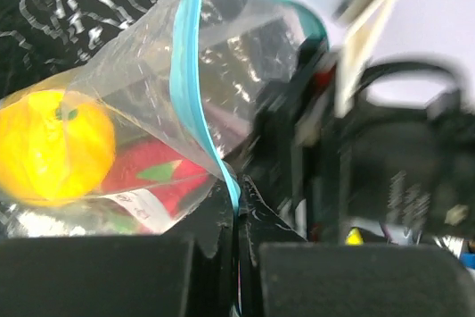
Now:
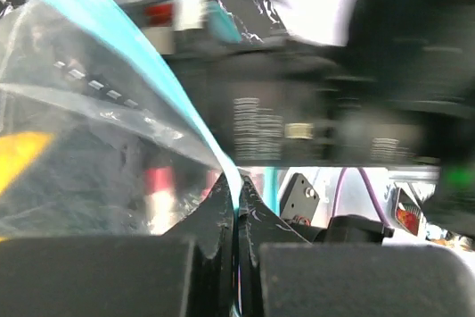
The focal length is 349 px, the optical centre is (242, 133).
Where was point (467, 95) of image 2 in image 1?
moved
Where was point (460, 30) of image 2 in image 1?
moved
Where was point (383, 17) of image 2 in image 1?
moved
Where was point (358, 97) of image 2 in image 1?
moved
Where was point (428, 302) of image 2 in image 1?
on the gripper
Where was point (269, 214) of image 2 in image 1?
on the gripper
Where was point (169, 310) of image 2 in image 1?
on the gripper
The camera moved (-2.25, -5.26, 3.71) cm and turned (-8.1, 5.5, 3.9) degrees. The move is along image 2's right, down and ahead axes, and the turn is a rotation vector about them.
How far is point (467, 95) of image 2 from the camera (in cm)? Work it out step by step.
Match in image 1: it moved, so can't triangulate
Depth by eye ≈ 11.2 cm
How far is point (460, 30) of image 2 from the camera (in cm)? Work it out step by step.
Match in image 1: it moved, so can't triangulate
Depth by eye ≈ 9.4 cm
